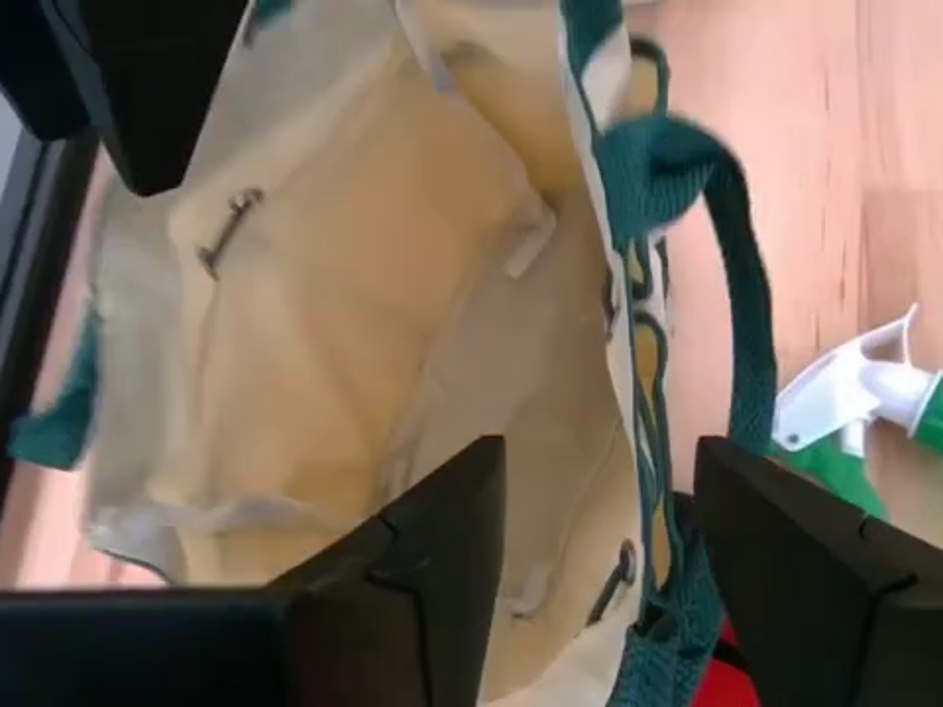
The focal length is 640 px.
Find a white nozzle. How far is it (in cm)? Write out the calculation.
Location: (853, 389)
Edges: (778, 442), (914, 368)
Apparent span = √((914 − 778)² + (442 − 368)²) = 155 px
Real span ≈ 5.6 cm
Distance from the camera = focal length × real span ÷ apparent span = 640 × 5.6 ÷ 155 = 23.1 cm
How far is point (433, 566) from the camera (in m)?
0.065
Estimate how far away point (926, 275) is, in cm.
26.1
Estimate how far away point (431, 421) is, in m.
0.267
